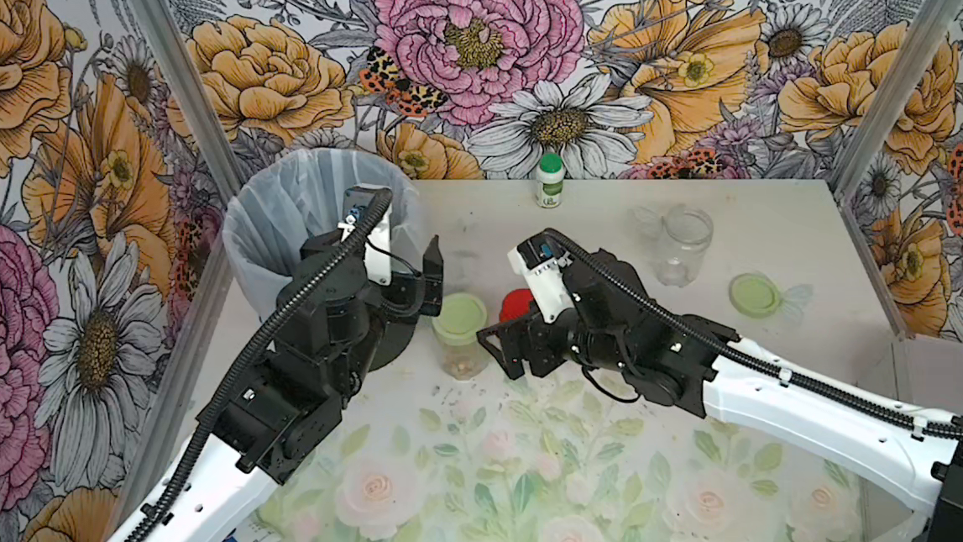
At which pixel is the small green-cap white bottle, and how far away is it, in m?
(549, 191), 1.167 m
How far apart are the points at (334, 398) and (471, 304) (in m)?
0.41
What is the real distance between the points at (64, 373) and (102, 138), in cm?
31.7
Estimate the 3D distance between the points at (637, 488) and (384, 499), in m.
0.34
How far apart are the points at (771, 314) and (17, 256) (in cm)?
104.6
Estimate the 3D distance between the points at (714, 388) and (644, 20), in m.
0.67
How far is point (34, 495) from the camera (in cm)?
74.8
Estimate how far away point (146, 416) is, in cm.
98.5
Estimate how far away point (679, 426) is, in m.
0.93
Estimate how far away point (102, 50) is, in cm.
87.7
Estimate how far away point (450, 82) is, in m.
1.10
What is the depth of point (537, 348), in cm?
68.3
